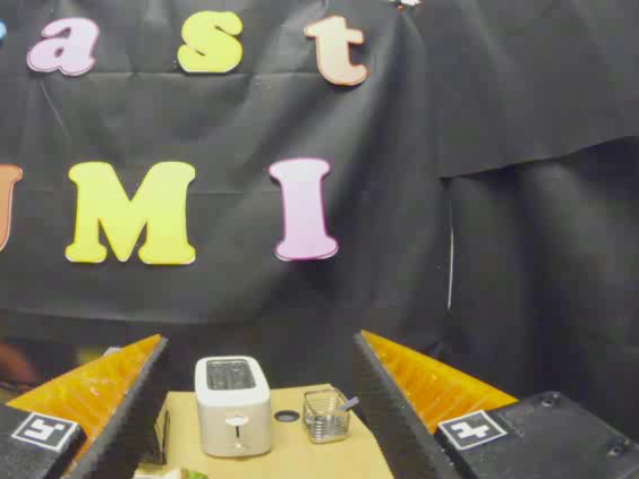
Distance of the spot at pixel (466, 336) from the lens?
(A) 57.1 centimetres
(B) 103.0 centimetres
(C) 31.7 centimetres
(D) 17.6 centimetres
B
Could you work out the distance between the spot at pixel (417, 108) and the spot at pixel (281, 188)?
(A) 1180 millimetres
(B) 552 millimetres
B
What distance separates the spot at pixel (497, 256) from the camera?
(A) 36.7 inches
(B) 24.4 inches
A
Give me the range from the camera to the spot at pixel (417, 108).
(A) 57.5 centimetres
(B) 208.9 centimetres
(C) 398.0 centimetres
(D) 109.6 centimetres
D
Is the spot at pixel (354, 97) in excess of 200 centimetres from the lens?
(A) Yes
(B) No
B
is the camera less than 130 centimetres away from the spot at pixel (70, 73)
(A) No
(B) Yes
B
